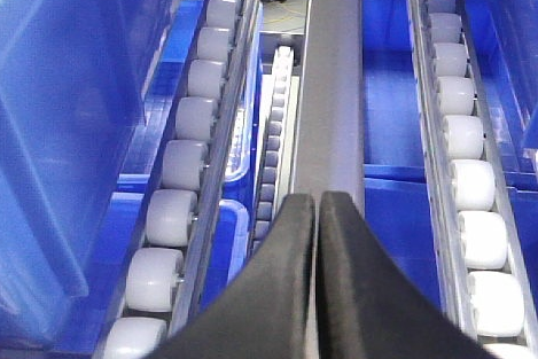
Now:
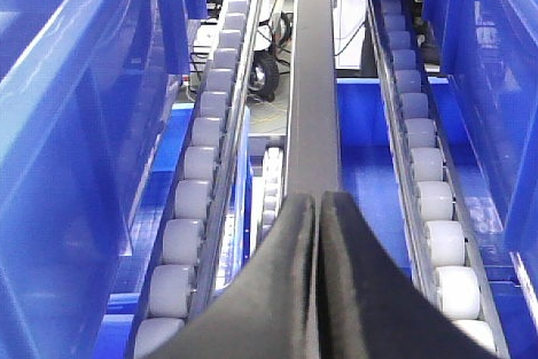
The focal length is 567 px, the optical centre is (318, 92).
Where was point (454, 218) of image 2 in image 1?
[474, 114]
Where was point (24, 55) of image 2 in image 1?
out of view
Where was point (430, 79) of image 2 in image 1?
out of view
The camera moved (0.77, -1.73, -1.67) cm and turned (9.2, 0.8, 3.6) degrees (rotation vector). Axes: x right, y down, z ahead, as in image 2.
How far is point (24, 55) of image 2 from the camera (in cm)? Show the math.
In image 1: out of view, so can't triangulate
Depth by eye ≈ 22.1 cm
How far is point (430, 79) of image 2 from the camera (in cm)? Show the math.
In image 1: out of view, so can't triangulate
Depth by eye ≈ 57.9 cm
